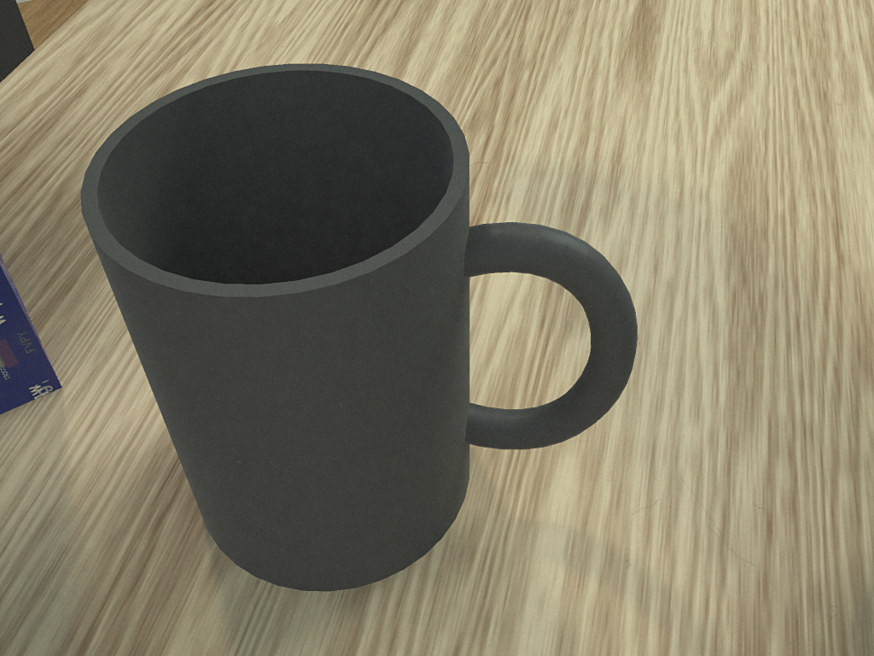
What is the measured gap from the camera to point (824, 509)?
23.1cm

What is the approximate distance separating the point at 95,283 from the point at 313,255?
103mm

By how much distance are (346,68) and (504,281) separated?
0.373ft

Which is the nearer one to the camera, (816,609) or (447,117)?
(447,117)

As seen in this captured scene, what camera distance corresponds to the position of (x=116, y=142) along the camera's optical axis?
179 millimetres

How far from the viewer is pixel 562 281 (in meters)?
0.178

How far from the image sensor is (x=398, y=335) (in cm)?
16.5

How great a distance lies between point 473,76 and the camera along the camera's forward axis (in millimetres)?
381

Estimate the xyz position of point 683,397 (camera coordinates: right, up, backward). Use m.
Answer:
(0.070, -0.020, -0.258)

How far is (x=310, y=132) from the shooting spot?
0.679 feet

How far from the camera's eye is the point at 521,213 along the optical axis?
1.040ft

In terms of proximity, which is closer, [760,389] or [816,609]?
[816,609]

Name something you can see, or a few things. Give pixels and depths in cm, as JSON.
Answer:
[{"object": "mug", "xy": [342, 361], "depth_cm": 16.2}]

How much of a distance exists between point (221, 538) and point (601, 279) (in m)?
0.112

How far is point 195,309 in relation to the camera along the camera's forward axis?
15.1cm

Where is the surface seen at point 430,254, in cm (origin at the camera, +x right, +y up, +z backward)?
(-0.1, 1.3, -16.0)

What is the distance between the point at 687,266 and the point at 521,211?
61 millimetres

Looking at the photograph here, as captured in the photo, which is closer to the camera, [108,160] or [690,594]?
[108,160]
